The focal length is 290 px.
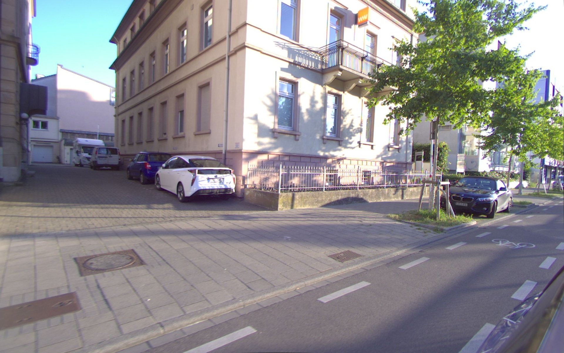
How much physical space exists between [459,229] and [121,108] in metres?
27.5

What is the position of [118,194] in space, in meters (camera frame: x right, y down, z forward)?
(-5.52, 0.71, 10.10)

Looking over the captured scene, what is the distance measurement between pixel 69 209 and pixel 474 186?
13.4 meters

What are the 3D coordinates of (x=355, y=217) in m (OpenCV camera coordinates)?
(2.20, 1.21, 8.29)

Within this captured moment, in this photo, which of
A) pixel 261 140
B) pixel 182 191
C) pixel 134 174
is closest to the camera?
pixel 182 191

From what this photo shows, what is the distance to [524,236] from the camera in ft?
23.5

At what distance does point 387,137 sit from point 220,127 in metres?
9.78

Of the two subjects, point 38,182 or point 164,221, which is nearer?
point 164,221

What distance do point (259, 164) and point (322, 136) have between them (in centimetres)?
371

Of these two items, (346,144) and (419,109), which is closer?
(419,109)

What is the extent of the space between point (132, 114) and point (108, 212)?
1822 cm

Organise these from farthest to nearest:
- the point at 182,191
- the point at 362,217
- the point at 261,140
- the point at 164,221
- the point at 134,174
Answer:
the point at 134,174, the point at 261,140, the point at 182,191, the point at 362,217, the point at 164,221

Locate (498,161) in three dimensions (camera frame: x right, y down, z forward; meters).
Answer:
(23.04, -1.13, 30.49)

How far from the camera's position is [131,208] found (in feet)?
26.2

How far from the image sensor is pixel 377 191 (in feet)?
40.9

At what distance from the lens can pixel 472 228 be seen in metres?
8.21

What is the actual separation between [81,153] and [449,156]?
34.2 meters

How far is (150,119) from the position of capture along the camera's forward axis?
19958 mm

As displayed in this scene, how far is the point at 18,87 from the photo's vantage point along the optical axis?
12213mm

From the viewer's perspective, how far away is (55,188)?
1047 centimetres

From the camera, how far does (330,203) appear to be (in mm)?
10547

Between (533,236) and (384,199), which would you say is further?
(384,199)

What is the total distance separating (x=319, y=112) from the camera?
12936 millimetres
